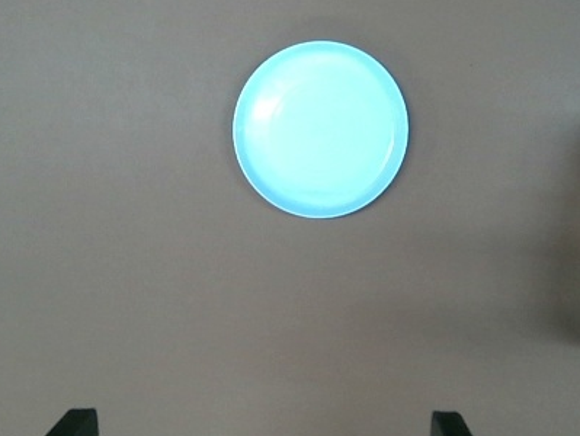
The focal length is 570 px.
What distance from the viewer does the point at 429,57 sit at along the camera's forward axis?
0.600 metres

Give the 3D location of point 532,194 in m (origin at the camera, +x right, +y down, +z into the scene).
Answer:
(0.265, -0.026, 0.609)

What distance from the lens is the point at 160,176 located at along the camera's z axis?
2.087 ft

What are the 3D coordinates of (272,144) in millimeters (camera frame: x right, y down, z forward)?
(-19, -79, 615)

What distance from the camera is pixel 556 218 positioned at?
610 millimetres

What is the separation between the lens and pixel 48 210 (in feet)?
2.133

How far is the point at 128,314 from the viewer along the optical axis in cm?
65.8

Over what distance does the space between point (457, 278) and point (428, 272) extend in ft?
0.108

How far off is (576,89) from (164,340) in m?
0.535

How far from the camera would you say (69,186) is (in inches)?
25.40

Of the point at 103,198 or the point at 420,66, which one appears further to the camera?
the point at 103,198

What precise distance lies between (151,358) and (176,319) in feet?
0.188

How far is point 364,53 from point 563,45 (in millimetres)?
211

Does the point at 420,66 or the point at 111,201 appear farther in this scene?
the point at 111,201

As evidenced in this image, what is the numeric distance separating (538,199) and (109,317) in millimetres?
504

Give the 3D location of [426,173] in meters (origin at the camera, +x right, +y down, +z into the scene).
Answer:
(0.149, -0.048, 0.614)

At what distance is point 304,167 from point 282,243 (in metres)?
0.088

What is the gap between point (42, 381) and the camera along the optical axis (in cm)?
67.5

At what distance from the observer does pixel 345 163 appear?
611 mm

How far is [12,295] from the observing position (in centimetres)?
66.5
